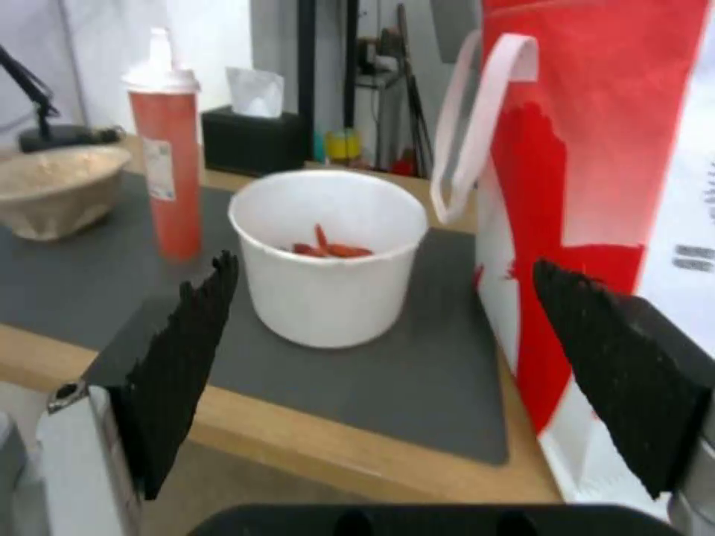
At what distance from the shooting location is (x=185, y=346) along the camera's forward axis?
0.088 m

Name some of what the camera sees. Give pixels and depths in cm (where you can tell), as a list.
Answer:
- beige pulp bowl [55,190]: 47.7 cm
- tall red drink cup [167,149]: 45.1 cm
- white bowl [328,257]
- takeout bag [596,172]: 22.6 cm

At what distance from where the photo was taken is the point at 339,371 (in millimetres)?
373

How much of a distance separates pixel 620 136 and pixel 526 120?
6.2 cm

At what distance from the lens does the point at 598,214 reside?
0.748ft

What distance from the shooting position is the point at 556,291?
11.2 cm

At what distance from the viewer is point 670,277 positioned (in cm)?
21.4

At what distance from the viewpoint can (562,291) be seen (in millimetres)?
109

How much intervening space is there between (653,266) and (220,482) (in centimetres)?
126.2

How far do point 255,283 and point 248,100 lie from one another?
1.719 ft

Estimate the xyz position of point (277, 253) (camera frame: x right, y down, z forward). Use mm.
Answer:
(-75, -10, 336)

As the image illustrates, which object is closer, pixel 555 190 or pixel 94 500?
pixel 94 500

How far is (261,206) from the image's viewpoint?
0.479 metres

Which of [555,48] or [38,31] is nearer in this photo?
[555,48]

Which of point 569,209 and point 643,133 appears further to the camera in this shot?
point 569,209

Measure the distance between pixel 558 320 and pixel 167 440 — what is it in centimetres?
11.1

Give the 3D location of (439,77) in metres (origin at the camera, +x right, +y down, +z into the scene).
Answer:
(0.661, -1.165, 2.919)

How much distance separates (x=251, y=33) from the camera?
871 millimetres
